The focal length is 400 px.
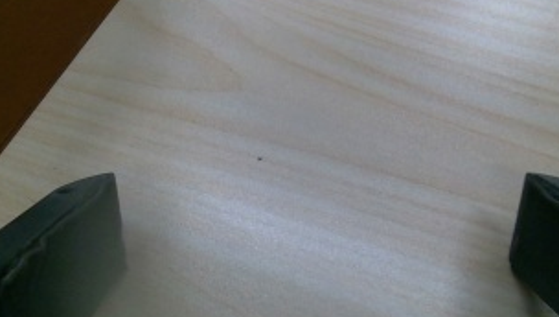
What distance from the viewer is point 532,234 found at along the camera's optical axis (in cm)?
7.7

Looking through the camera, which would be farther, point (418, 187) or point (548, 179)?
point (418, 187)

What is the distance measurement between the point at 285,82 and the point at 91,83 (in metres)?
0.066

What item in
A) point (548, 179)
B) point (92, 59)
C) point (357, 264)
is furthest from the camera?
point (92, 59)

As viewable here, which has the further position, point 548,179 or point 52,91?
point 52,91

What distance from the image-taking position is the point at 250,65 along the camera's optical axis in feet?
0.447

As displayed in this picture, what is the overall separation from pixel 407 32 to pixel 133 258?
0.377 feet

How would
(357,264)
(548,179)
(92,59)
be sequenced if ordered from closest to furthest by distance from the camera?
(548,179)
(357,264)
(92,59)

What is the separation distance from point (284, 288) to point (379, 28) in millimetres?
96

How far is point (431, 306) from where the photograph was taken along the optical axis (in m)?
0.097

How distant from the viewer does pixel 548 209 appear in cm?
7.2

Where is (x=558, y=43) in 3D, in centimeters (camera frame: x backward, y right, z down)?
(-13.5, 9.4, -3.9)

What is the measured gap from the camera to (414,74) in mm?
132

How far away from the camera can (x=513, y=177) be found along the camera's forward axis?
11.3cm

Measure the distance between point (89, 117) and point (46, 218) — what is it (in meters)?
0.069

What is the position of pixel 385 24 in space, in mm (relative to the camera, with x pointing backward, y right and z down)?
(-143, 38, -48)

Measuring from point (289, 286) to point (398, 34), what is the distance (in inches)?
3.72

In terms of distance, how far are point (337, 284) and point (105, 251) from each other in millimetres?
55

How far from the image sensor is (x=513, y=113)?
12.3 cm

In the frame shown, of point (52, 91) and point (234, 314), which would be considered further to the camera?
point (52, 91)

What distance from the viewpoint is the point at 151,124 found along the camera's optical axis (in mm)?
126

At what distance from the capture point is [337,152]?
0.119m

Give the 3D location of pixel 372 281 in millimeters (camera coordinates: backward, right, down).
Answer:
(-101, 24, 31)
